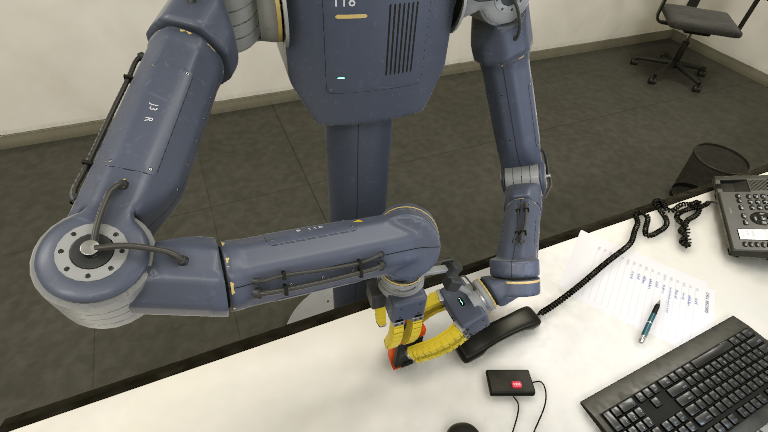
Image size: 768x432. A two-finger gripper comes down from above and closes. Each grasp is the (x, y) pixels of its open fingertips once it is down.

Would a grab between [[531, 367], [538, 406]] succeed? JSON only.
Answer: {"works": false, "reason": "slips"}

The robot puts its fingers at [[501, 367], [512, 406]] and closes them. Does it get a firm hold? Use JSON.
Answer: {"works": true}

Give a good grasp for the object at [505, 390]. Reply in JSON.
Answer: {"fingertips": [[505, 365], [511, 408]]}

